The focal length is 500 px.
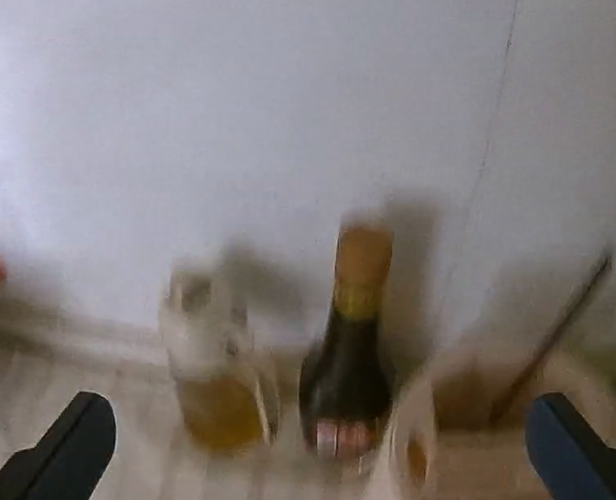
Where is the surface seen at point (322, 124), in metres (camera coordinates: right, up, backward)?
(0.008, 0.071, -0.279)

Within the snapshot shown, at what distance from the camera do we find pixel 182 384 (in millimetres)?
362

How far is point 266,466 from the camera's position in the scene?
400 mm

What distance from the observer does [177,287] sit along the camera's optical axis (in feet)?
1.035

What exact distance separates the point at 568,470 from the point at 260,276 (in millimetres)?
303

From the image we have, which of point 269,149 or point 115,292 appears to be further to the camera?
point 115,292

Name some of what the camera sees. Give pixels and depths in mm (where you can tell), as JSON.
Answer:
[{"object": "glossy white wall", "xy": [315, 23], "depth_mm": 237}, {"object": "shiny dark glass bottle", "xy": [345, 373]}]

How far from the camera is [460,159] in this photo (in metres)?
0.280

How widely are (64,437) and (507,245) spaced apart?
29.8 centimetres

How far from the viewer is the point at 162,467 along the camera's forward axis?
39.4 centimetres

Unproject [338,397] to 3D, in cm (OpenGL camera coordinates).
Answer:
(2.1, -10.5, -34.2)

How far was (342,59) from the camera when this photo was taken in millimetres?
250

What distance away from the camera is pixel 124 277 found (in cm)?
39.6

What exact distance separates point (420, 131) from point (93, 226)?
0.821 feet

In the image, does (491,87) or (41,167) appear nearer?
(491,87)

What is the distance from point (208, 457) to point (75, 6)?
364mm

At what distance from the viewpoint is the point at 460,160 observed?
0.280 meters
